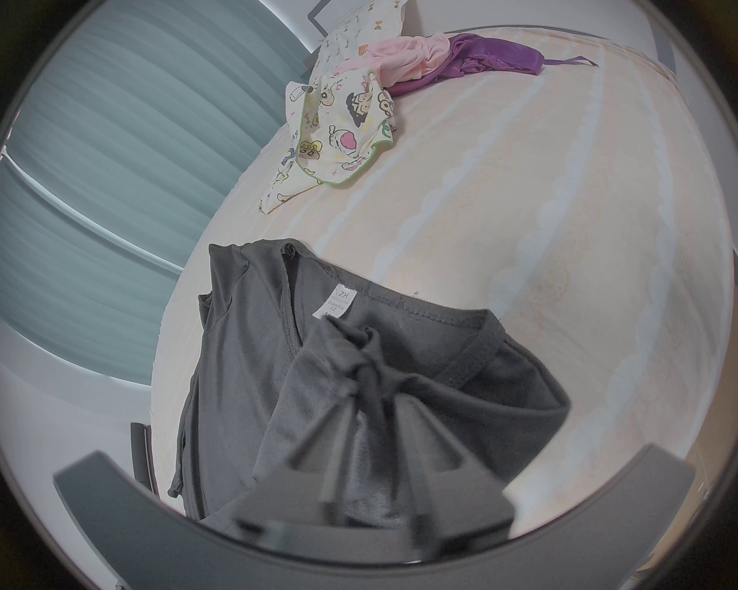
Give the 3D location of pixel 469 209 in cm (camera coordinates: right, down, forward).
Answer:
(6.9, -5.8, 12.0)

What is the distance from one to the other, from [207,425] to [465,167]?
0.42 meters

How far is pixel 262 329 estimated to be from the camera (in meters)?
0.18

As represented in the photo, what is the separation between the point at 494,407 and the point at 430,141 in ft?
0.74

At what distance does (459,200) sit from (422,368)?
0.379 feet

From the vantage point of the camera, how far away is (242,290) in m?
0.24

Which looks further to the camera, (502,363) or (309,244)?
(309,244)

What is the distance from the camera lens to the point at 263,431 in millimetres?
141

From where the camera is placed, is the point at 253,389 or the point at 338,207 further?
the point at 338,207

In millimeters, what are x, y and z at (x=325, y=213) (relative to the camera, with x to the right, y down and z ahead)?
(-47, -89, 207)

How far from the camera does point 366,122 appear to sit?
6.98 inches

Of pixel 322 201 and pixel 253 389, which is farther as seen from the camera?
pixel 322 201

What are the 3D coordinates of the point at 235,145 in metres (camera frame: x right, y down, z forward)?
(-0.880, -0.991, 0.963)

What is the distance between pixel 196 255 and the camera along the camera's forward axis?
0.75 m

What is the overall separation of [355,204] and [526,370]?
7.31 inches

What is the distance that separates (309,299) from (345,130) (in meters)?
0.23

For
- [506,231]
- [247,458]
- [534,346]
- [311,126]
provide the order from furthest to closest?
[311,126] > [247,458] > [506,231] > [534,346]

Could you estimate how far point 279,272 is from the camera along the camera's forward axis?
19.5 cm

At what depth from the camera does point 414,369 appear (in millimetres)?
101

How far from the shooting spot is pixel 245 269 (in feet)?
0.85

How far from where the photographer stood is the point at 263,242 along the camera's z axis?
234 mm

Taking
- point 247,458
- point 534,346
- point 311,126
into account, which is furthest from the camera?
point 311,126

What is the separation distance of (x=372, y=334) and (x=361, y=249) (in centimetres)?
7.3
